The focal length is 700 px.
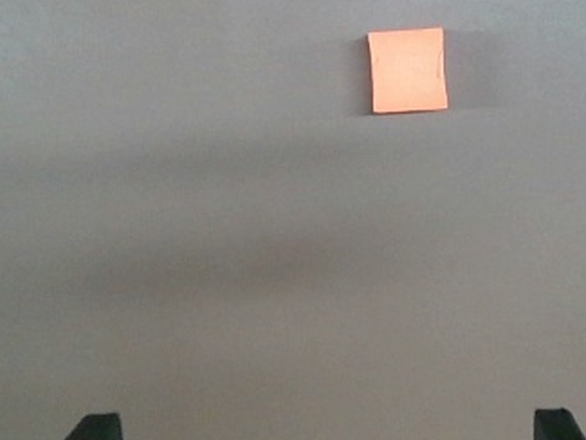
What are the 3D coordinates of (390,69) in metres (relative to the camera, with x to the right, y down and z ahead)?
(0.077, -0.119, 0.542)

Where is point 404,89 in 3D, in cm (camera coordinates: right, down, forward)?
(8.9, -10.4, 54.2)

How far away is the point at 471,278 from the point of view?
24.60 inches

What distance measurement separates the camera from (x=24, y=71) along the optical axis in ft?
2.10

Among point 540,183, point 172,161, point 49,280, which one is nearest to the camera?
point 540,183

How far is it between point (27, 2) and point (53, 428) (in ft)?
1.33

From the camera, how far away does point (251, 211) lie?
0.64 metres

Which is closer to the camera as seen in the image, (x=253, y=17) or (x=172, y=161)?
(x=253, y=17)

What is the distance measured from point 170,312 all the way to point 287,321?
11.0cm

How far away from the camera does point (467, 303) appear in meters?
0.63

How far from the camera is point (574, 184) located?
590mm

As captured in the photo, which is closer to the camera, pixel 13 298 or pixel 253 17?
pixel 253 17

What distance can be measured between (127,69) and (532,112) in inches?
14.05

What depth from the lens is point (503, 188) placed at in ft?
1.97

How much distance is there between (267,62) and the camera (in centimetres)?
60.5

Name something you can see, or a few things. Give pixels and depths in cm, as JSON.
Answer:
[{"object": "orange block", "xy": [408, 73], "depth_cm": 54.0}]

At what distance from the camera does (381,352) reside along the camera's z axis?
2.149ft

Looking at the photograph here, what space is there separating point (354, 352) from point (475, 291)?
12.6 centimetres
